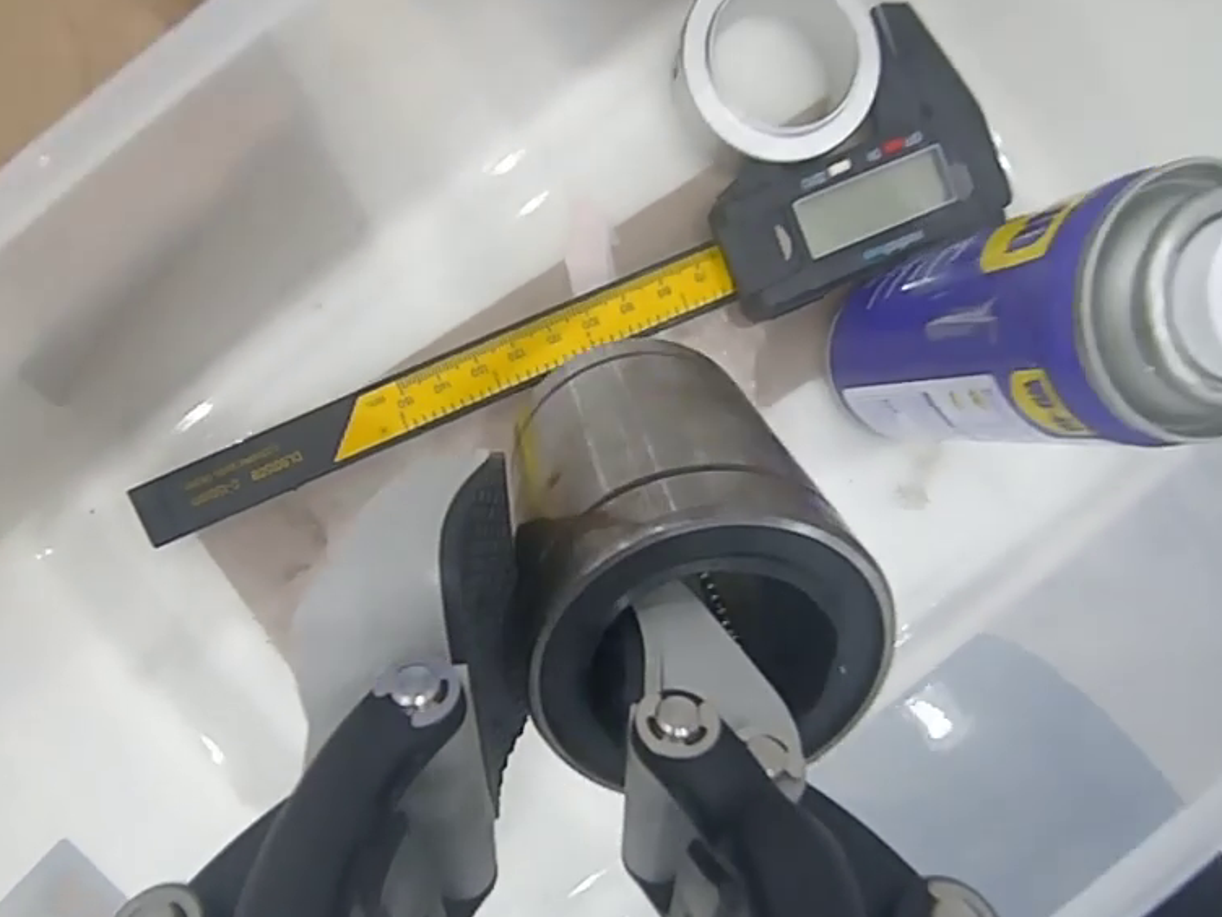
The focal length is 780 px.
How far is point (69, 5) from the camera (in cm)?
18.7
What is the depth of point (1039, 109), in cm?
20.4
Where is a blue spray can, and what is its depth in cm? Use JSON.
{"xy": [1159, 308], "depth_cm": 10.7}
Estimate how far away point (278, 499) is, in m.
0.20
